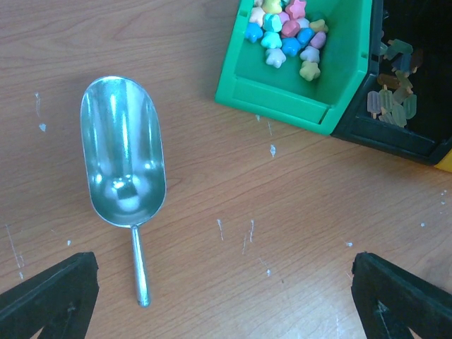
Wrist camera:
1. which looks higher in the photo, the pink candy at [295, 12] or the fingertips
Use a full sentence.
In the photo, the pink candy at [295, 12] appears higher than the fingertips.
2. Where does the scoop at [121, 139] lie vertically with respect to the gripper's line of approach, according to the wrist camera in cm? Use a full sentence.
In the end effector's frame, the scoop at [121, 139]'s up/down displacement from the approach line is 0.4 cm up.
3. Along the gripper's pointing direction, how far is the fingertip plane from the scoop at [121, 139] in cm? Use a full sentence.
The scoop at [121, 139] lies ahead of the gripper tips, along the gripper axis, by 13.2 cm.
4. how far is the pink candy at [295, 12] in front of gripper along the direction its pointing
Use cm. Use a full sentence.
The remaining forward travel before the fingers are even with the pink candy at [295, 12] is 28.6 cm.
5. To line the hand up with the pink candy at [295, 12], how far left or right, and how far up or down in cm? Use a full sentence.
Getting the TCP in line with the pink candy at [295, 12] takes 7.9 cm right and 10.4 cm up.
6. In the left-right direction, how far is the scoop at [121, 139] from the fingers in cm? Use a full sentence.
The left-right offset of the scoop at [121, 139] with respect to the end effector is 8.0 cm left.
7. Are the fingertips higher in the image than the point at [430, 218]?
No.
